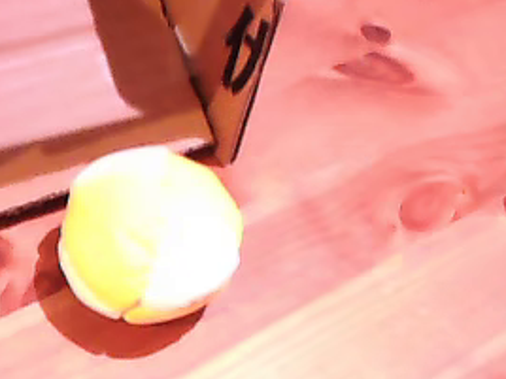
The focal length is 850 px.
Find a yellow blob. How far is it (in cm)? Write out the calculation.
Pixel: (151, 227)
Edges: (61, 235), (240, 235)
Apparent size = 240 - 61 = 179 px
True size ~ 5.5 cm
Depth = focal length * true size / apparent size = 850 * 5.5 / 179 = 26.1 cm
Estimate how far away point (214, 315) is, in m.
0.29
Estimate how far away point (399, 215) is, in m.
0.34
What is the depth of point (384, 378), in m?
0.29
